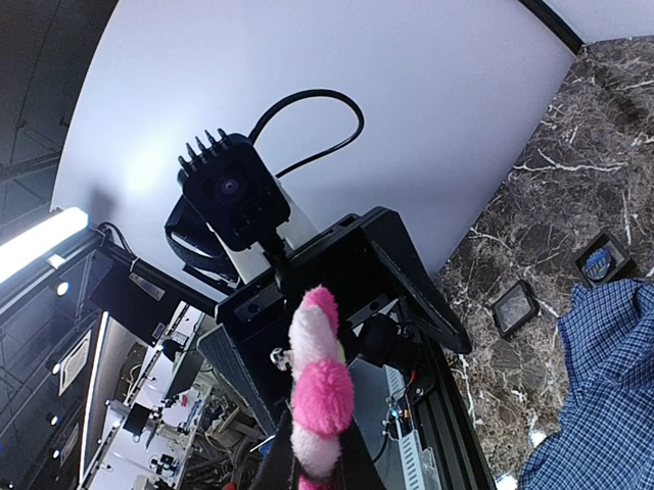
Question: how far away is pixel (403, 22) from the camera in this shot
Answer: Around 57.5cm

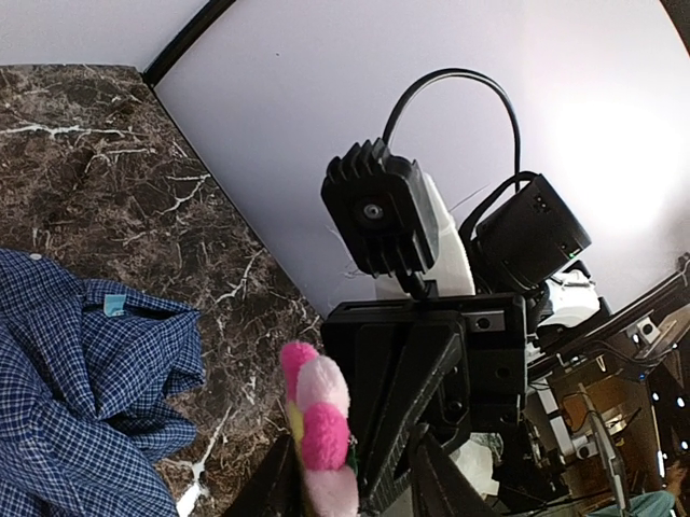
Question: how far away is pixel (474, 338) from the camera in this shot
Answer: Around 16.8cm

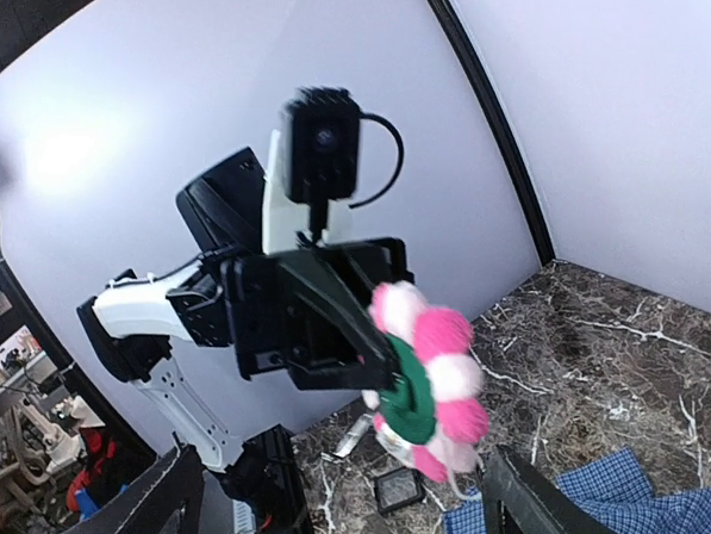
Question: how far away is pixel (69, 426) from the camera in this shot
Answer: Around 107.0cm

